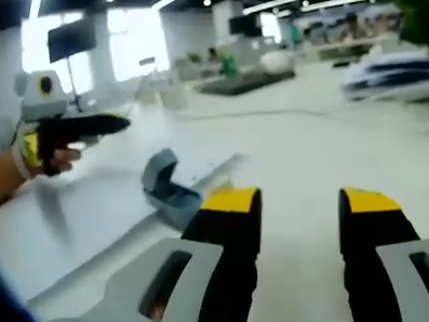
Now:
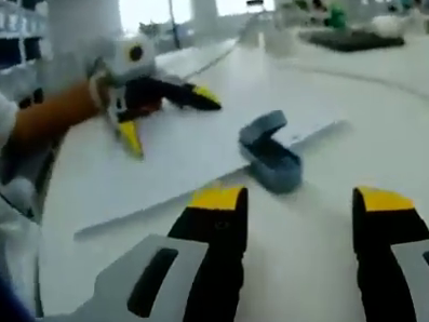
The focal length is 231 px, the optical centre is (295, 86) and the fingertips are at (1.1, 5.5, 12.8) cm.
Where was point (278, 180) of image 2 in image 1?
[182, 218]
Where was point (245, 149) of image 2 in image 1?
[152, 197]
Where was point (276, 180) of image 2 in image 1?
[181, 218]
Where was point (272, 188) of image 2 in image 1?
[181, 226]
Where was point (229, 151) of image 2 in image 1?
[138, 203]
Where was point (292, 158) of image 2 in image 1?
[194, 196]
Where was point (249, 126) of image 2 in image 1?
[145, 171]
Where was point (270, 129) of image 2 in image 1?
[164, 168]
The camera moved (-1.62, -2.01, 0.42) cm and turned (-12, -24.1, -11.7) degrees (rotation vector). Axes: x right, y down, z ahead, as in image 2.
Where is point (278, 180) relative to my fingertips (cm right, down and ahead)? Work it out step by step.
In image 1: (182, 218)
Lens distortion: too large to triangulate
Estimated depth ≈ 15.1 cm
Right of the camera ≈ -1.2 cm
Down from the camera ≈ 6.6 cm
From the fingertips = (right, down, depth) − fingertips = (-1.2, 6.6, 15.1) − (1.1, 5.5, 12.8) = (-2.3, 1.1, 2.3) cm
Would closing now pinch that exact spot? no
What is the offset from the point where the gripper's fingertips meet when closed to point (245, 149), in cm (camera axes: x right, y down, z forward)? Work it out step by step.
In image 1: (152, 197)
Lens distortion: too large to triangulate
Estimated depth ≈ 18.0 cm
Right of the camera ≈ -4.1 cm
Down from the camera ≈ 5.2 cm
From the fingertips = (right, down, depth) − fingertips = (-4.1, 5.2, 18.0) − (1.1, 5.5, 12.8) = (-5.2, -0.3, 5.2) cm
Would closing now pinch that exact spot? no
